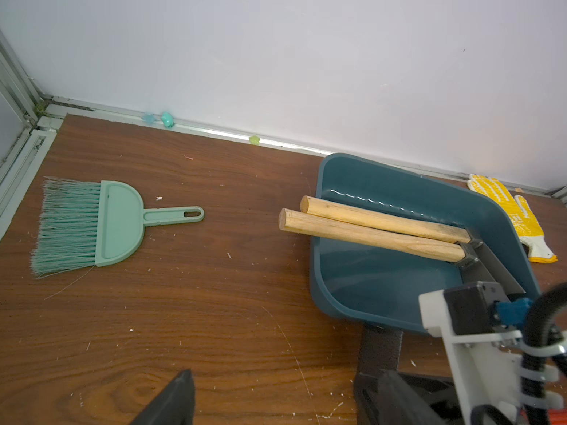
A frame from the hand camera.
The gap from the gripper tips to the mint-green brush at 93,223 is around three hundred thirty-nine millimetres.
